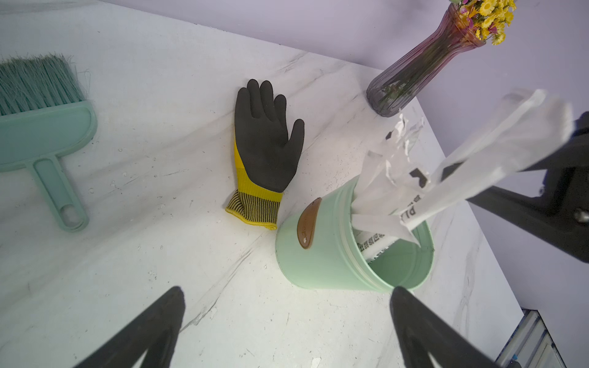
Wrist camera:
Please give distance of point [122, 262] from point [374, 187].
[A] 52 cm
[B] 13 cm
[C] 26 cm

C

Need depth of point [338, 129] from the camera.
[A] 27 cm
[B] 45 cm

B

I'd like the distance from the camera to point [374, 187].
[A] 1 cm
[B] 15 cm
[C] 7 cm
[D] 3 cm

B

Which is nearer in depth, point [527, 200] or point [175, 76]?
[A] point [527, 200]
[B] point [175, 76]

A

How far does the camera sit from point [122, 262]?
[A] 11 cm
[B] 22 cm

B

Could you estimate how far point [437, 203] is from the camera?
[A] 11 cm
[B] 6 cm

A

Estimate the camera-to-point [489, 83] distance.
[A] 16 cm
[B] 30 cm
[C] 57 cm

C

